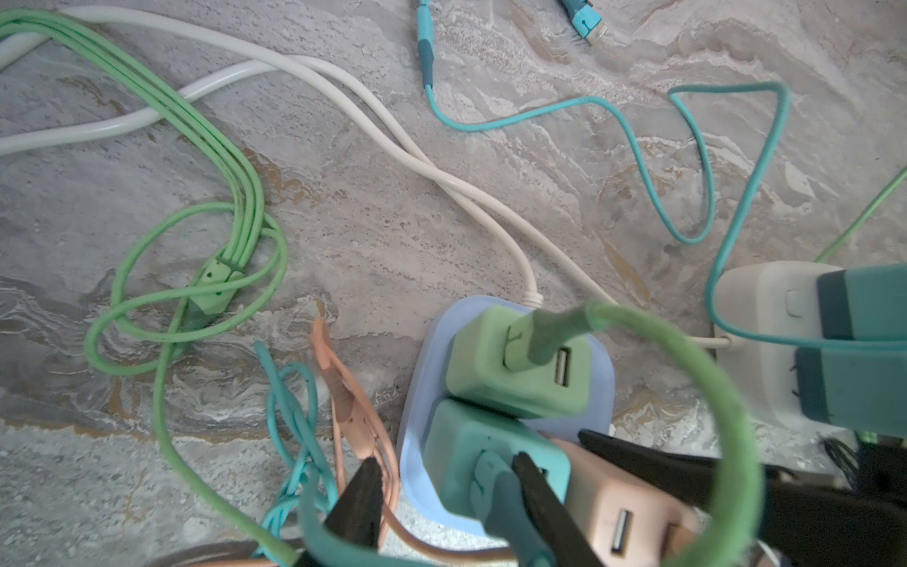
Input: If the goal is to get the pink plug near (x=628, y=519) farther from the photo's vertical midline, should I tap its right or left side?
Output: Left
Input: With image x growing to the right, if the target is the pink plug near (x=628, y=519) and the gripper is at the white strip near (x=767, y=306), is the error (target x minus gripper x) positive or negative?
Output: Negative
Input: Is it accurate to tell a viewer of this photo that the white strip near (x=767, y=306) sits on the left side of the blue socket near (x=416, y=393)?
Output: No
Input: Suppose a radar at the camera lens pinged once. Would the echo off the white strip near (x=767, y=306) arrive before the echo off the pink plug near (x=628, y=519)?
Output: No
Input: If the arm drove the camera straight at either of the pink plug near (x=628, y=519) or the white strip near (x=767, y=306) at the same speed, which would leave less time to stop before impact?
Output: The pink plug
